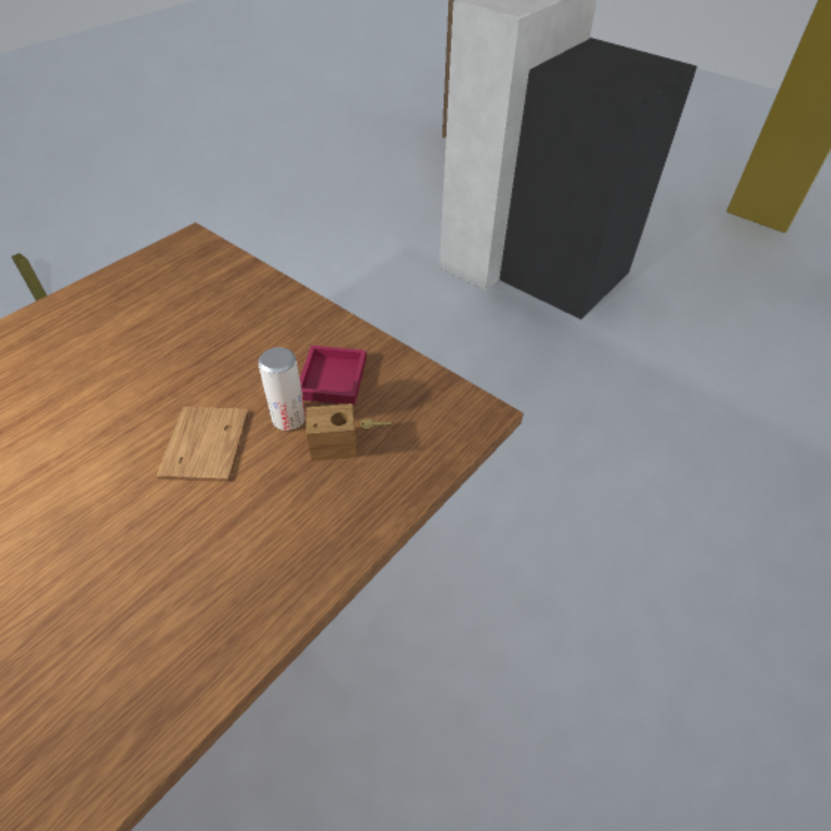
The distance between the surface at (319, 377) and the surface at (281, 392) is 150 mm.
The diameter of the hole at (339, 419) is 26 mm.
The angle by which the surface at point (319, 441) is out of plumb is 0°.
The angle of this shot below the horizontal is 49°.
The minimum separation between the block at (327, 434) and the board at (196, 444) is 106 mm.
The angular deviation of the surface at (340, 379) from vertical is 90°.
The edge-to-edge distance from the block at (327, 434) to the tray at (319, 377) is 55 mm.
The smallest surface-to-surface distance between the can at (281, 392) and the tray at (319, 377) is 17 mm.
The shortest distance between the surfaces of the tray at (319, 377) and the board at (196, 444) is 78 mm.
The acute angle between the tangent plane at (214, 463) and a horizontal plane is 0°.
